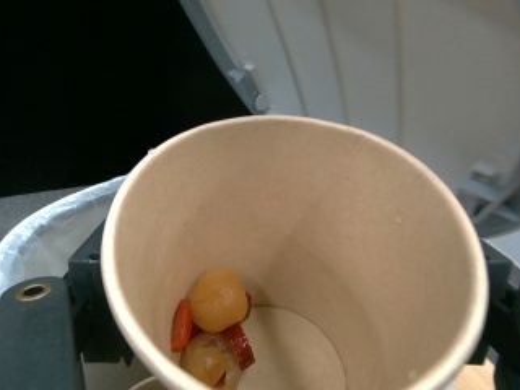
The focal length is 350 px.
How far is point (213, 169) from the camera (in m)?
0.101
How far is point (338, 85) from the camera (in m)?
0.171
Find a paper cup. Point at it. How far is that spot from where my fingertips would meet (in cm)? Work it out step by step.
Where the fingertips would meet: pixel (265, 221), depth: about 11.2 cm
Paper cup: pixel (285, 199), depth: about 11.7 cm
Forward = object depth - fingertip depth = 11.7 - 11.2 = 0.5 cm
Right of the fingertips: about 0.7 cm
Down from the fingertips: about -0.7 cm
Total distance = sqrt(forward^2 + right^2 + down^2) = sqrt(0.5^2 + 0.7^2 + (-0.7)^2) = 1.1 cm
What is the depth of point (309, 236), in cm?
12.3
